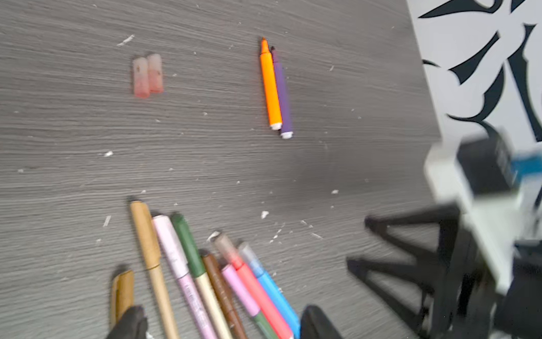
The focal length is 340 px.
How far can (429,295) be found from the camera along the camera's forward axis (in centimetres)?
29.3

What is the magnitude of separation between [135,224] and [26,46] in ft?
0.59

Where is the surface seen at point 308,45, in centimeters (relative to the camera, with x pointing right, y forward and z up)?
(5.6, 54.2, 18.5)

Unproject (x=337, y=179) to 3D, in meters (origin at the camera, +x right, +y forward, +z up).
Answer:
(0.092, 0.525, -0.010)

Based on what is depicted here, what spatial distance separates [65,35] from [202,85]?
15.4 centimetres

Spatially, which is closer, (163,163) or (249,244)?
(163,163)

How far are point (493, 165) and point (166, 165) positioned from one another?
0.27 m

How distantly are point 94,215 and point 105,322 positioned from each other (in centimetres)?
8.4

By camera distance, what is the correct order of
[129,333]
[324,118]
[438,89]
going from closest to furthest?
1. [129,333]
2. [324,118]
3. [438,89]

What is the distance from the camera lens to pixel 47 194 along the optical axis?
0.27 m

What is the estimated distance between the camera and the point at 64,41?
0.29 m

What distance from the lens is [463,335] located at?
0.28 m

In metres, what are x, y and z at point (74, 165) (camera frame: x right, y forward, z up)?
(-0.175, 0.285, 0.003)

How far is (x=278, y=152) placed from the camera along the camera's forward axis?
0.46 metres

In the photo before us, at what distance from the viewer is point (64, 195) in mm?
277

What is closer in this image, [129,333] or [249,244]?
[129,333]

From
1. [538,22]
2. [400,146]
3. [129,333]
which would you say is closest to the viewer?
[129,333]

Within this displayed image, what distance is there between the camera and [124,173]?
31.5 cm

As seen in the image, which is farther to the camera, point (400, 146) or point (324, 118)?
point (400, 146)

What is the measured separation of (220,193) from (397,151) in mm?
390

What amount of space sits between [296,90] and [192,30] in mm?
176

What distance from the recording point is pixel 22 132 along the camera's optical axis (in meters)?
0.26

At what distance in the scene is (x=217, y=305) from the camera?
34.9 cm
